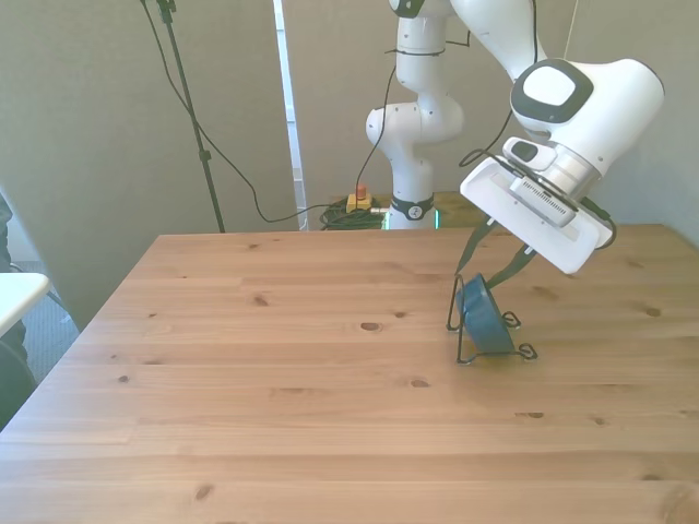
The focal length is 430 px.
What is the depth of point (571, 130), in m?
0.548
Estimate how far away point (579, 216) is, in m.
0.564
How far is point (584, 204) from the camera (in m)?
0.572
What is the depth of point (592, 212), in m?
0.572
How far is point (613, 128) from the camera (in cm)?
52.0
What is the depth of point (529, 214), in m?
0.585
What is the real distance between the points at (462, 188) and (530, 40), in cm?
29.7
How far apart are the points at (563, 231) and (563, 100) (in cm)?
16.8
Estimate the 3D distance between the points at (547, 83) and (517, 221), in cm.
18.2
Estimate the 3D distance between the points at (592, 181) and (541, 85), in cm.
14.4
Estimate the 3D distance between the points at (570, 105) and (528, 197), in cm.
12.3
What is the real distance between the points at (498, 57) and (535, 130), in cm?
19.7
